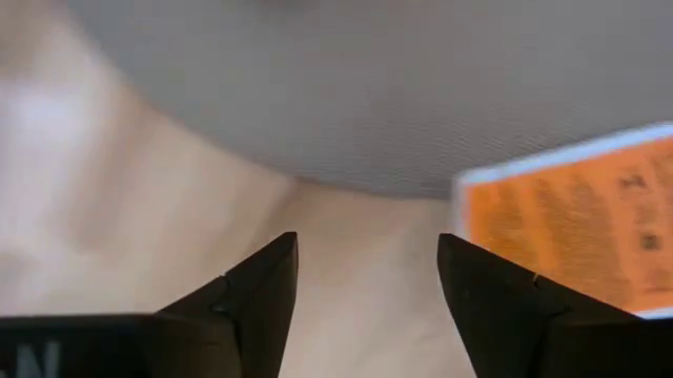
Q: From this vantage point, how far off is the orange packet located at <574, 219>? Answer in mm. Tell me briefly.
A: Maybe 115 mm.
Q: Is the spot at <455, 179> further away from the camera than the spot at <18, 288>? Return a boolean.
A: False
Q: how far away is the spot at <226, 173> from the camera in this shot
Answer in mm. Tell me briefly.
A: The spot at <226, 173> sits about 144 mm away.
Q: What's the depth of the spot at <47, 141> in this frame? Answer in mm. Tell me briefly.
A: I'd estimate 160 mm.
Q: The spot at <176, 152> — depth? Answer in mm. Tell me briefly.
A: It's roughly 148 mm from the lens.
